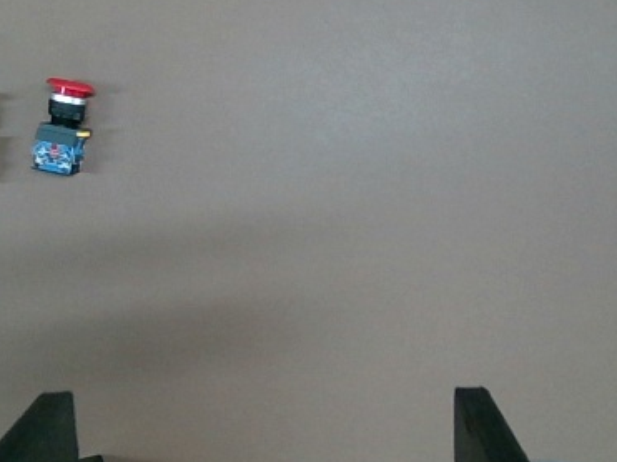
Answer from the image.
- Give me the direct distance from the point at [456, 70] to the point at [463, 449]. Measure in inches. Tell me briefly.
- Best guess: 18in.
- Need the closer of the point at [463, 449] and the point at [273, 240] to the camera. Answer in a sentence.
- The point at [463, 449] is nearer.
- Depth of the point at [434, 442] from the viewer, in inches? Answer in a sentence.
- Its depth is about 24in.
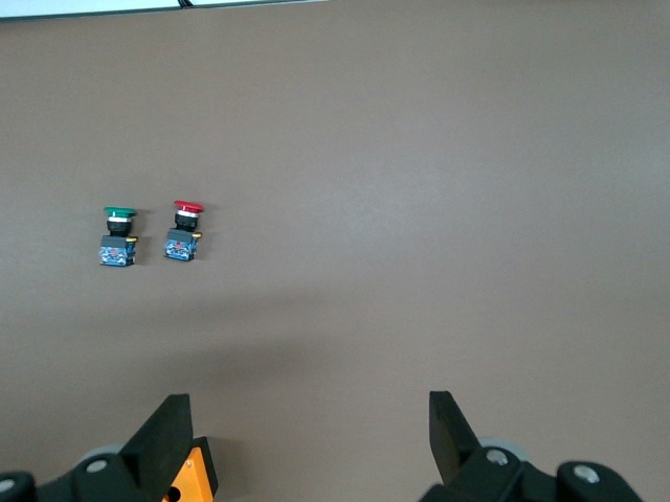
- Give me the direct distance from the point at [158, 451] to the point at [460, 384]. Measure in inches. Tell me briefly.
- Best guess: 21in.
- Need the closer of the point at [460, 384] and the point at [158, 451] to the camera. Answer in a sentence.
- The point at [158, 451] is nearer.
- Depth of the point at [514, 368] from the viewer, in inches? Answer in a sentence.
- Its depth is about 23in.
